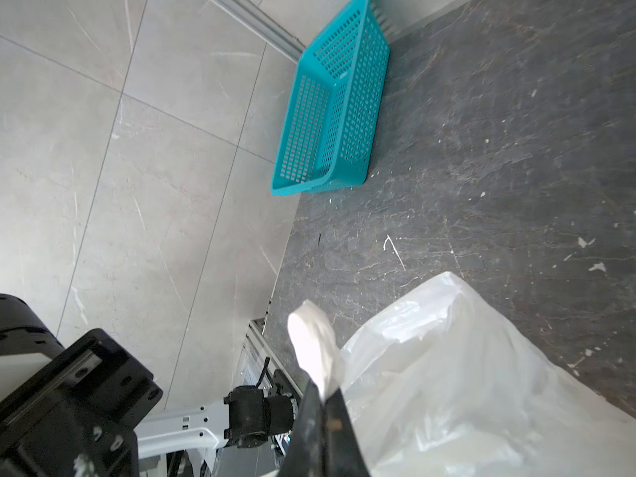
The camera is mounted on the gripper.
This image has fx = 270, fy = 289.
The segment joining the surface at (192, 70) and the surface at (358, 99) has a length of 42.1 centimetres.
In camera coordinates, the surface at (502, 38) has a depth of 35.9 centimetres.
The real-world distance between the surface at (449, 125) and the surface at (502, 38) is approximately 11.8 centimetres.
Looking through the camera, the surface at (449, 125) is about 39.9 centimetres away.
